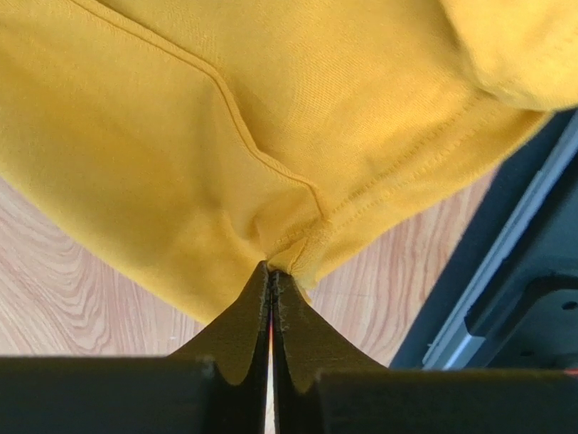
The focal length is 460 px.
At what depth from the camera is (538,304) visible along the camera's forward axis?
0.206 metres

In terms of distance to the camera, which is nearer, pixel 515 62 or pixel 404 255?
pixel 515 62

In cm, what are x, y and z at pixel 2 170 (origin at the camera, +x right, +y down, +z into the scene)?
(-8.8, -1.4, 13.8)

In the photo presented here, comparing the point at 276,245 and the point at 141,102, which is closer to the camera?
the point at 141,102

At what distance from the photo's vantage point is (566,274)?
20.0 centimetres

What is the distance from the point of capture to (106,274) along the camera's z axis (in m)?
0.208

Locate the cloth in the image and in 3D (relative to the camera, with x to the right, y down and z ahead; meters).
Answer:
(241,57), at (-0.014, -0.047, 0.135)

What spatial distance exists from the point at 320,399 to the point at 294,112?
12.1 centimetres

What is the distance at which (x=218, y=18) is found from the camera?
127mm

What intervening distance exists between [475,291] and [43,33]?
0.657ft

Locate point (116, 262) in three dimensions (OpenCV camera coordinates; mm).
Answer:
(-62, 16, 164)

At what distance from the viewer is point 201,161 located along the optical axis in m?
0.157

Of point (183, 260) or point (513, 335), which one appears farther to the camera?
point (513, 335)

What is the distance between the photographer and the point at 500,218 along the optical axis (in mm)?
182

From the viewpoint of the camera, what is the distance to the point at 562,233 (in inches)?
7.16

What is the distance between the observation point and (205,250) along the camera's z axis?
172 mm

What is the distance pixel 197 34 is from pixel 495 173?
11.1 centimetres
